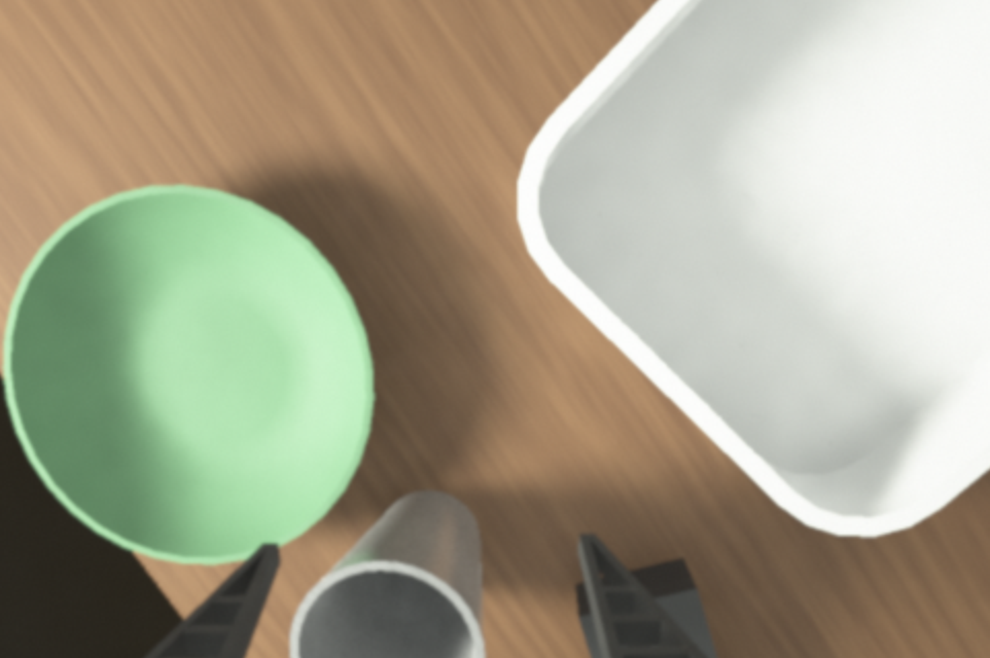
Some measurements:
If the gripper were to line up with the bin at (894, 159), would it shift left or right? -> right
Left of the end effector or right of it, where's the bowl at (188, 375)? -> left
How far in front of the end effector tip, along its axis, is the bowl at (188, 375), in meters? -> 0.214 m
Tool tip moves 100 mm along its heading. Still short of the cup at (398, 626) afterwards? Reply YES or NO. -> YES
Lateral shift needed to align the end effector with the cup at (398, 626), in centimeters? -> left by 2.1 cm
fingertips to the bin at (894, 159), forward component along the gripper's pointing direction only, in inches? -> 8.1 in
